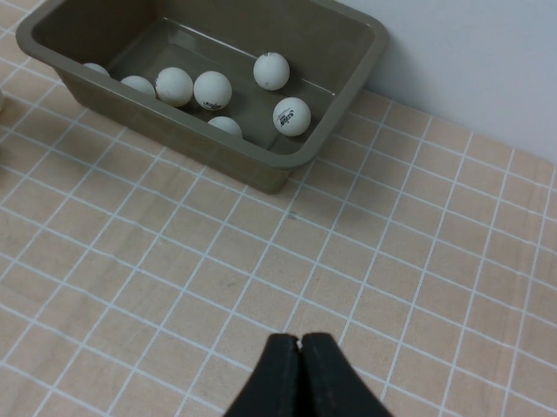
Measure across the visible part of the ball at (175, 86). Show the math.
True span ~ 4.0 cm
Endpoints: (156, 77), (192, 95)
Apparent span = sqrt((192 - 156)**2 + (95 - 77)**2) = 40 px
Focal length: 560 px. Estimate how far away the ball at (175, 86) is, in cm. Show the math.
Distance = focal length * true span / apparent span = 560 * 4.0 / 40 = 56.0 cm
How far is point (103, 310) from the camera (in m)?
0.473
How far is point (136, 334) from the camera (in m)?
0.465
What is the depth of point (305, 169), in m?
0.575
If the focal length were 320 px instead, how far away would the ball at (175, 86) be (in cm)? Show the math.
Distance = focal length * true span / apparent span = 320 * 4.0 / 40 = 32.0 cm
